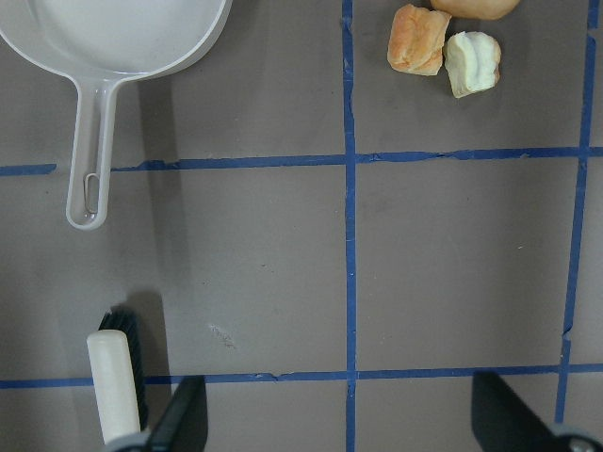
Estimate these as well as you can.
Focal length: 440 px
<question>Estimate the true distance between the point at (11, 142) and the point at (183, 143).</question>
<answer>0.177 m</answer>
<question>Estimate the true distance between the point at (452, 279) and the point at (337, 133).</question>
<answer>0.197 m</answer>
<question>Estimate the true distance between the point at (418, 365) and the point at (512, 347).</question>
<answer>0.104 m</answer>
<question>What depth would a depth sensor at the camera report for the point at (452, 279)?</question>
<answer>0.469 m</answer>
